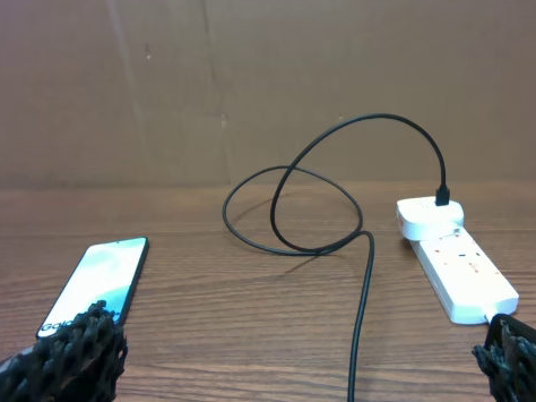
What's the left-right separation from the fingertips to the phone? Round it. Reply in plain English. Measured sideways from the fingers, the position of the phone is 9 inches left.
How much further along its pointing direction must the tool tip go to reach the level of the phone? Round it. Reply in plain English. The phone lies ahead of the gripper tips, along the gripper axis, by 10 inches.
